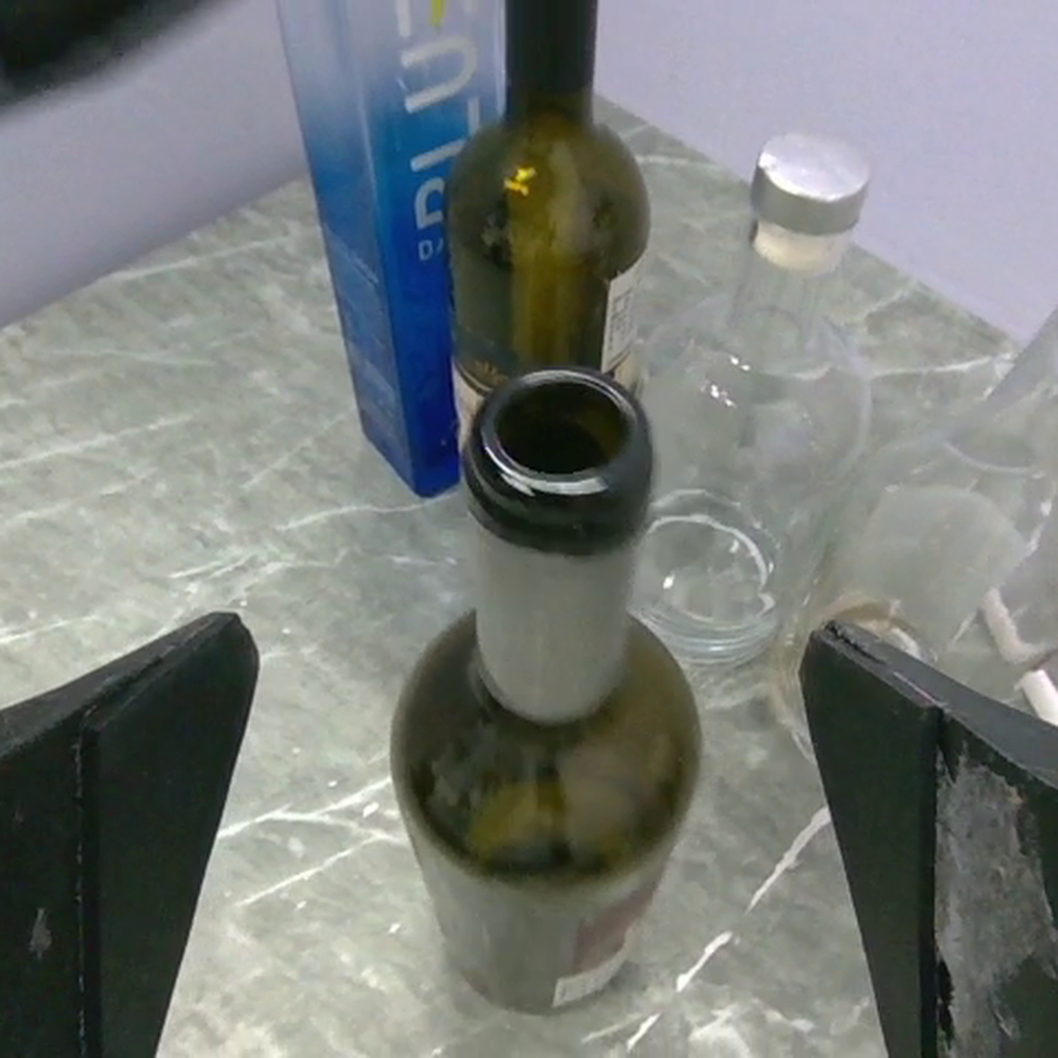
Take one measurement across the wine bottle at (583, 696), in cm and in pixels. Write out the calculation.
True span ≈ 6.6 cm
Edge pixels: (422, 654), (699, 727)
Span in the image = sqrt((699 - 422)^2 + (727 - 654)^2) = 286 px
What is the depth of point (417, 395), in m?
0.430
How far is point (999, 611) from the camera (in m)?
0.308
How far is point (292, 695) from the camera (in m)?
0.426
